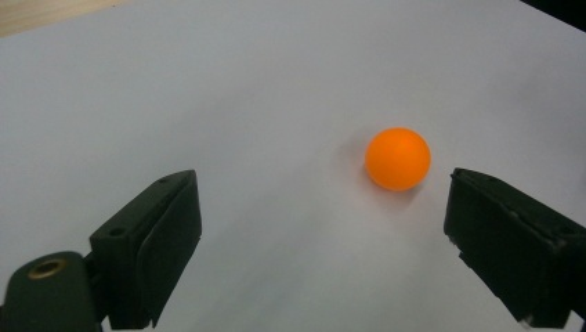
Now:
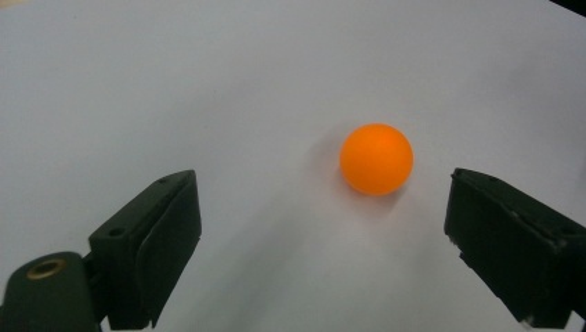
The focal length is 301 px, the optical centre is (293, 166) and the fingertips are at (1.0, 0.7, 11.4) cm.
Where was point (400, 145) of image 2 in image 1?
[419, 147]
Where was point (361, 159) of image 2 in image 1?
[385, 158]
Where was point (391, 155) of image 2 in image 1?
[411, 156]
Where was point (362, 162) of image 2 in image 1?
[385, 161]
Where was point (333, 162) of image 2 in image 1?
[358, 161]
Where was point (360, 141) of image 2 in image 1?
[383, 143]
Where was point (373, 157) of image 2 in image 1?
[396, 156]
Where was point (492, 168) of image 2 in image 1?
[500, 170]
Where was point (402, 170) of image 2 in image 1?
[421, 169]
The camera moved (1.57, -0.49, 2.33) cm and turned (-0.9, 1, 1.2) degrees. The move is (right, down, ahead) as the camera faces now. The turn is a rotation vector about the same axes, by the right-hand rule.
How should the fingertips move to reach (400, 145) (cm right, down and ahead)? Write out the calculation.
Same point in image 1: (419, 147)
Lens distortion: small
Without the rotation = (419, 147) rotated by (0.9, -1, -1.2) degrees = (413, 140)
Shift in x = 413 - 400 = 13 px
Pixels from centre = 413 - 293 = 120 px
Depth = (focal length * move right - pixels from centre * move ahead) / shift = (301 * 1.57 - 120 * 2.33) / 13 = (472.57 - 279.6) / 13 = 192.97 / 13 = 14.8 cm
Right of the camera = (x - centre x) * depth / focal length = (400 - 293) * 14.8 / 301 = 5.3 cm
Down from the camera = (y - centre y) * depth / focal length = (145 - 166) * 14.8 / 301 = -1.0 cm
Offset = (right, down, depth) - fingertips = (5.3, -1.0, 14.8) - (1.0, 0.7, 11.4) = (4.3, -1.7, 3.4) cm
If I closed now, would that point be between the fingertips? no
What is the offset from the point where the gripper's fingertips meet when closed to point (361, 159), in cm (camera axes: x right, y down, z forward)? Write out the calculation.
Same point in image 1: (385, 158)
Lens distortion: small
Without the rotation = (385, 158) rotated by (0.9, -1, -1.2) degrees = (379, 151)
Shift in x = 379 - 361 = 18 px
Pixels from centre = 379 - 293 = 86 px
Depth = (focal length * move right - pixels from centre * move ahead) / shift = (301 * 1.57 - 86 * 2.33) / 18 = (472.57 - 200.38) / 18 = 272.19 / 18 = 15.1 cm
Right of the camera = (x - centre x) * depth / focal length = (361 - 293) * 15.1 / 301 = 3.4 cm
Down from the camera = (y - centre y) * depth / focal length = (159 - 166) * 15.1 / 301 = -0.4 cm
Offset = (right, down, depth) - fingertips = (3.4, -0.4, 15.1) - (1.0, 0.7, 11.4) = (2.4, -1.1, 3.7) cm
If I closed now, would that point be between the fingertips? no
